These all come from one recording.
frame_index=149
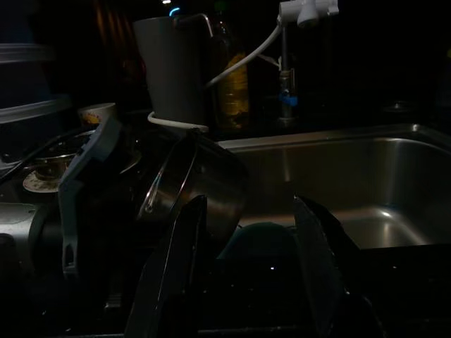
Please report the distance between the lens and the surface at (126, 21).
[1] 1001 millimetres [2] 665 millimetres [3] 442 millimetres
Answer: [2]
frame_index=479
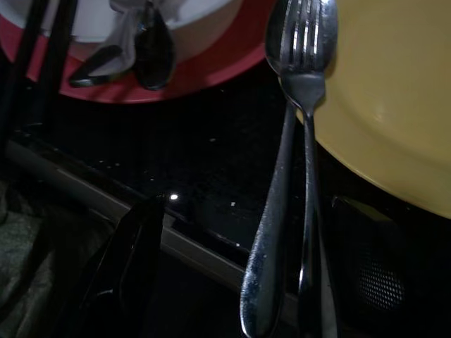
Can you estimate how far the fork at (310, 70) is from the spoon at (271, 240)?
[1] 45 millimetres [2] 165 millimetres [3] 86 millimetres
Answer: [3]
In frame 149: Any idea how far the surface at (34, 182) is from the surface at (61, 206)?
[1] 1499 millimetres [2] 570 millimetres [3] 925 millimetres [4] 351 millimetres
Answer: [4]
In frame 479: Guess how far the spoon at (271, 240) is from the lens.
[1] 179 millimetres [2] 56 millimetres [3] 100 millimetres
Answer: [3]
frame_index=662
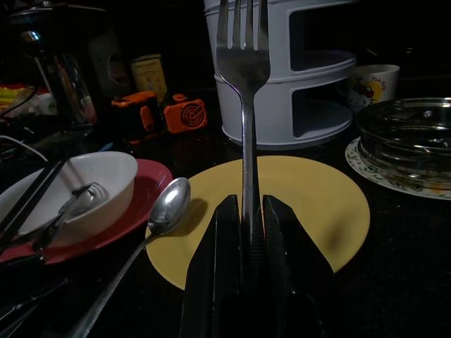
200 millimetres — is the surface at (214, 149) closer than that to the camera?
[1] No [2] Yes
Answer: [1]
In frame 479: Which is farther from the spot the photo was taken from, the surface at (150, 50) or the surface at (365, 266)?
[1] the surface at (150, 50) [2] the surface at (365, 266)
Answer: [1]
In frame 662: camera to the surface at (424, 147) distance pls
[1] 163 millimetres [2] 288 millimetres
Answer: [2]
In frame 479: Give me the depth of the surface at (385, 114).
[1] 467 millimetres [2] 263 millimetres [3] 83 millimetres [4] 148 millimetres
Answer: [4]
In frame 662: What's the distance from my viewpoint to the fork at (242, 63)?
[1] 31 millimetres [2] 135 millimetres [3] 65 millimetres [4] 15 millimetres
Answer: [2]
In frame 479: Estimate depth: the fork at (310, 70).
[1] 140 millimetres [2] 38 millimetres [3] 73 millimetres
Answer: [1]
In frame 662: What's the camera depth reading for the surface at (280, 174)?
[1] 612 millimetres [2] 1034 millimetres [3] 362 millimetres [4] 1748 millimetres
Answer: [3]
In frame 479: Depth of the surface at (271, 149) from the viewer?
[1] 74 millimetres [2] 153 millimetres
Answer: [2]
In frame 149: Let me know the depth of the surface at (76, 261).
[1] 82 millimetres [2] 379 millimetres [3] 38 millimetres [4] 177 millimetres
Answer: [4]
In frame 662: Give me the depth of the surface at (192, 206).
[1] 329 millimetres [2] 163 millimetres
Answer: [1]
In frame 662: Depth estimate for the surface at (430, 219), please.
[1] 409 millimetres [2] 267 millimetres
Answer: [2]
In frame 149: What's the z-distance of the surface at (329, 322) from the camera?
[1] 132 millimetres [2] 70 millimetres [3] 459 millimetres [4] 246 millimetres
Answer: [2]
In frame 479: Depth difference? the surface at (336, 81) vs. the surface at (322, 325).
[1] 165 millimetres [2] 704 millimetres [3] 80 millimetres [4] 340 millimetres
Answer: [3]
